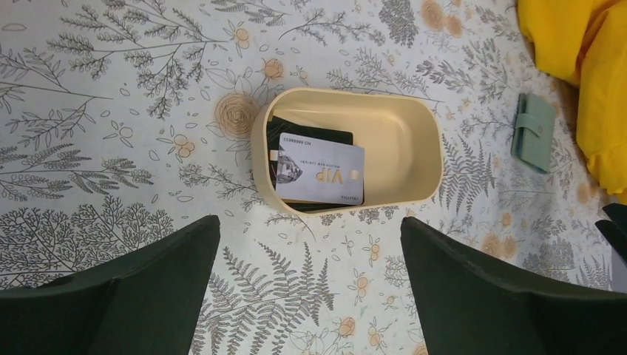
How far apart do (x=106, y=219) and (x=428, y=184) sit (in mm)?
280

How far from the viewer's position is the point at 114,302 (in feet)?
0.232

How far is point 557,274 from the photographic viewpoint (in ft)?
1.626

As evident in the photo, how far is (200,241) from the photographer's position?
123 mm

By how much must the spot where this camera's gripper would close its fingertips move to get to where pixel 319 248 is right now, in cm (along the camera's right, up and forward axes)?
(0.7, -4.5, 14.7)

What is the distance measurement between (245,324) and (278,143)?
0.150 metres

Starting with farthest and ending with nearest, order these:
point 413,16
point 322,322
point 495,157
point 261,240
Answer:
1. point 495,157
2. point 413,16
3. point 322,322
4. point 261,240

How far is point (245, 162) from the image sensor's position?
26.7 centimetres

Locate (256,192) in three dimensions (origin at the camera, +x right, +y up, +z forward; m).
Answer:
(-0.049, -0.010, 0.270)

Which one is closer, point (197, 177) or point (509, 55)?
point (197, 177)

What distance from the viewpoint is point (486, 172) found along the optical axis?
42.3cm

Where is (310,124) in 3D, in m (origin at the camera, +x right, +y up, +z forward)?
(-0.004, 0.051, 0.290)

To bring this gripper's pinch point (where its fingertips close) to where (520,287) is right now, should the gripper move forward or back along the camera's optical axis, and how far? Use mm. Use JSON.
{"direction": "back", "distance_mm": 81}

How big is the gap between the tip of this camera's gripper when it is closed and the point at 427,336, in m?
0.067

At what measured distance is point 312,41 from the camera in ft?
1.002

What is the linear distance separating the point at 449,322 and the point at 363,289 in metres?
0.229

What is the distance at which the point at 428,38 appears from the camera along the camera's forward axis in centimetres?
38.5

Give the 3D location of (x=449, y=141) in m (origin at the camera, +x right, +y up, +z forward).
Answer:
(0.166, 0.048, 0.392)

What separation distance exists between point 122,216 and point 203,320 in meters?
0.099

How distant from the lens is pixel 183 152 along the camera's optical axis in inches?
9.60

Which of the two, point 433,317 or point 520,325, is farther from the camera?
point 433,317

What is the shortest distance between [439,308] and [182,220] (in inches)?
7.77

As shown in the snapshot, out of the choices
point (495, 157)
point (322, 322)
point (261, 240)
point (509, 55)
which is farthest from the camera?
point (509, 55)

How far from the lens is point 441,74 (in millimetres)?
393

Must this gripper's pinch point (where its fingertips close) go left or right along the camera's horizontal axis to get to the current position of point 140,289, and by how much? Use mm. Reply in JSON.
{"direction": "left", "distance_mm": 43}

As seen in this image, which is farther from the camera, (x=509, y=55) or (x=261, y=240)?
(x=509, y=55)

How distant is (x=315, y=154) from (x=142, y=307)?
203 millimetres
